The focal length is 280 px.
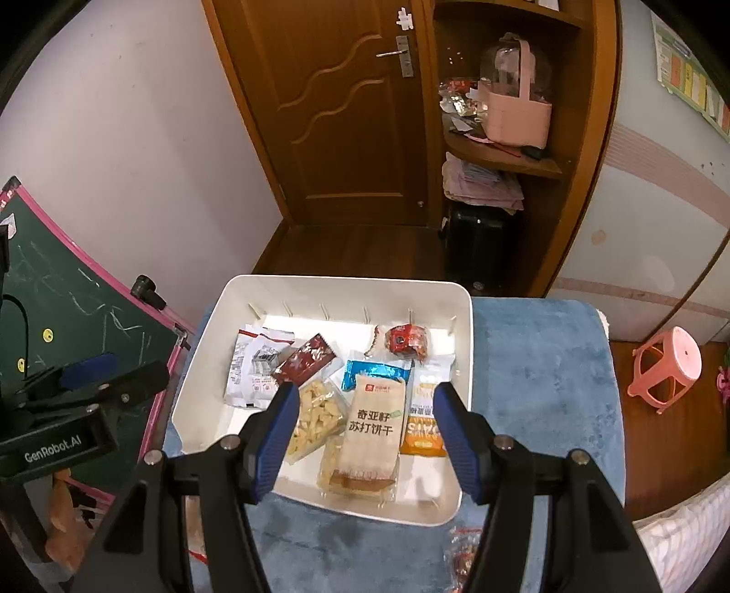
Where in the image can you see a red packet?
[461, 552]

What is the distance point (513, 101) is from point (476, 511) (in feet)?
2.670

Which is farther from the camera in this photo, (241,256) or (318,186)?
(318,186)

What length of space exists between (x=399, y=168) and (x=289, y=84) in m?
0.669

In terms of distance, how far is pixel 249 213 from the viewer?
1.269 metres

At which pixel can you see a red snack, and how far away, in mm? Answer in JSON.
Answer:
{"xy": [406, 342], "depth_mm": 323}

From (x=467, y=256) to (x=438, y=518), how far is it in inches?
39.68

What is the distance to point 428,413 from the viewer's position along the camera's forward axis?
28.8cm

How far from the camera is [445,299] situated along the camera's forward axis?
315 mm

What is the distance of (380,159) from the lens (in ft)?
3.883

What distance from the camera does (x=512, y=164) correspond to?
537 millimetres

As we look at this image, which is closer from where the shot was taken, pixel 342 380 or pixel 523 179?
pixel 342 380

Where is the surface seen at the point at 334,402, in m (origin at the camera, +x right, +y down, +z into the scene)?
(-0.035, 0.100, 0.305)

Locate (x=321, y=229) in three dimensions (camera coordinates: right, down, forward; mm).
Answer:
(-257, -499, 1579)

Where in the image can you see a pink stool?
(666, 365)

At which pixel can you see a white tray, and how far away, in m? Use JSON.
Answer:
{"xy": [466, 365], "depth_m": 0.259}

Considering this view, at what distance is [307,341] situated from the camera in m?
0.354

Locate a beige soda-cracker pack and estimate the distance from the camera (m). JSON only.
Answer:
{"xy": [372, 429], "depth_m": 0.267}

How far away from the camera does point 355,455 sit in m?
0.249

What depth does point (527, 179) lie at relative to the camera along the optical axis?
0.740 m

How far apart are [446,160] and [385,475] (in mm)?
1244

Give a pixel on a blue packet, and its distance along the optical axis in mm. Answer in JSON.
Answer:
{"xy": [372, 372], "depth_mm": 323}

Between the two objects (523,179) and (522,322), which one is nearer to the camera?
(522,322)
